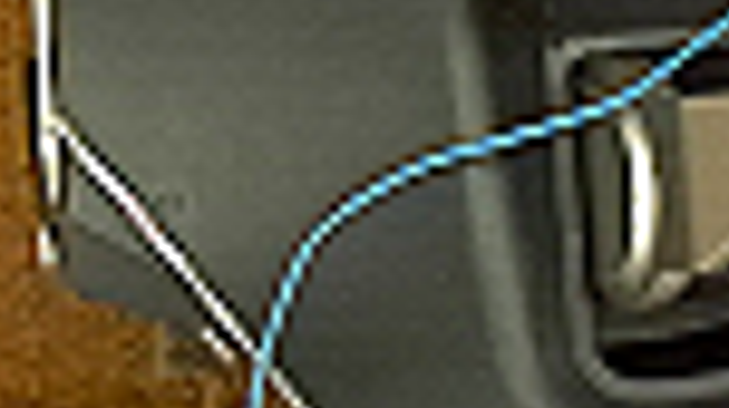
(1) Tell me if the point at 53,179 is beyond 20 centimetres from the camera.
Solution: Yes.
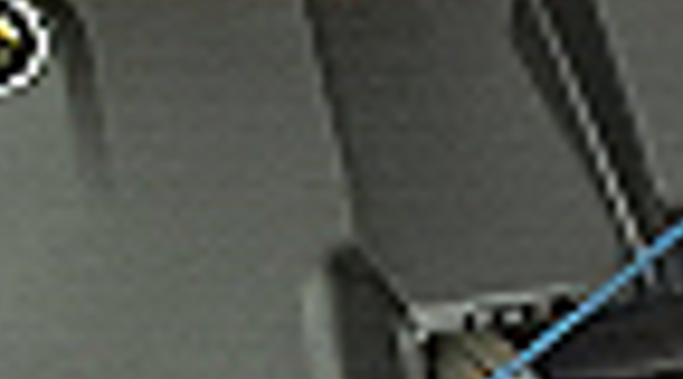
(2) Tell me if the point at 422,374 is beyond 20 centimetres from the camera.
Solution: Yes.
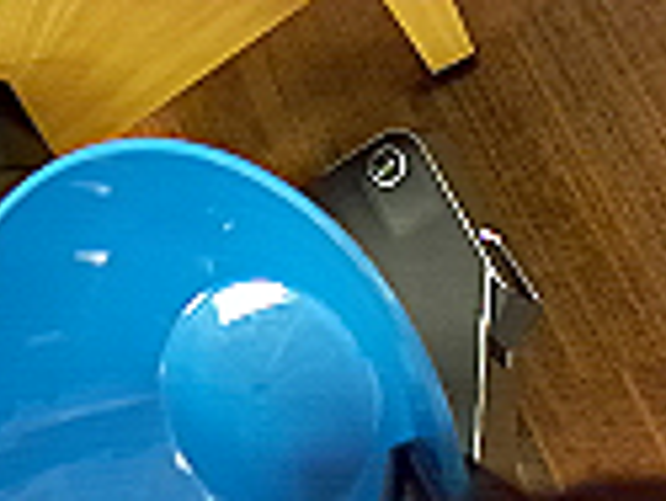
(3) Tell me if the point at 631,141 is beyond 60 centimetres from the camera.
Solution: Yes.
